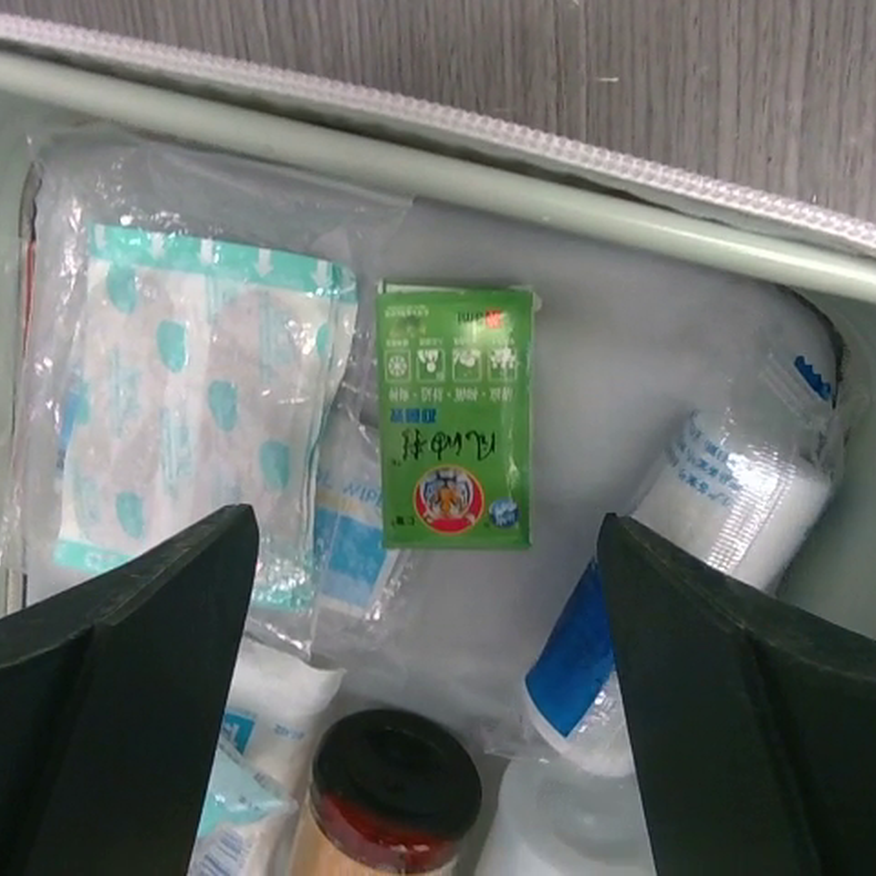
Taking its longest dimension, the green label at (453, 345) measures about 6 cm.
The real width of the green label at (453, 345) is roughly 3 cm.
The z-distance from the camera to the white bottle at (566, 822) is 17 cm.
